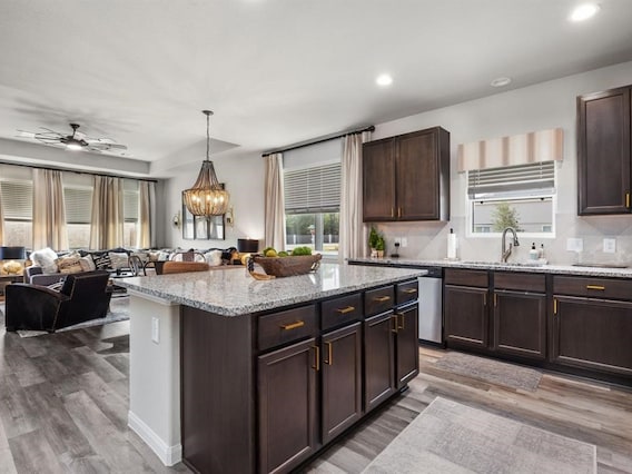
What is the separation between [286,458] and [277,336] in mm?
603

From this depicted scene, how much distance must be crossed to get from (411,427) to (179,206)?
820cm

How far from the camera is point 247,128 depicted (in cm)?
519

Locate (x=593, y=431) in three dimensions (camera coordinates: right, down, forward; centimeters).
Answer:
(175, 123, 218)

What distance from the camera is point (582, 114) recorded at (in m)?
3.07

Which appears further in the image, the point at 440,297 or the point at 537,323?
the point at 440,297

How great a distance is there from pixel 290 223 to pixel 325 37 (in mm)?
3818

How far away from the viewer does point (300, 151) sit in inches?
236

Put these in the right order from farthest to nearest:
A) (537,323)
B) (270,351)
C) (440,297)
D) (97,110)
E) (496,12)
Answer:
(97,110) > (440,297) > (537,323) > (496,12) > (270,351)

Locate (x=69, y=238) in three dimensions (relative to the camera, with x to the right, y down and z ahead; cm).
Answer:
(-550, 4, 818)

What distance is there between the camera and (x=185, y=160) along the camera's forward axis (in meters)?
7.36

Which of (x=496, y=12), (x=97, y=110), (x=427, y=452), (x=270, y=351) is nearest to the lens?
(x=270, y=351)

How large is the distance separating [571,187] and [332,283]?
2.80m

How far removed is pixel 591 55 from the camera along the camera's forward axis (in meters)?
2.99

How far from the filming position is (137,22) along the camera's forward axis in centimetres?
265

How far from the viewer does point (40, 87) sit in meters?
3.90

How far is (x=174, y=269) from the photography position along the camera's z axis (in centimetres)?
293

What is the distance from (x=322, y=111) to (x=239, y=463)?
12.8ft

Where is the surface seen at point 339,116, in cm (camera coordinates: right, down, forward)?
(32, -158, 465)

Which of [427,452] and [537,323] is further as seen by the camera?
[537,323]

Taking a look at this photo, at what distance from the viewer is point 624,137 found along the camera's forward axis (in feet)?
9.38

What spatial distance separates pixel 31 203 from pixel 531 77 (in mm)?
9142

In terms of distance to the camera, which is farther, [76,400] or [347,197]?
[347,197]
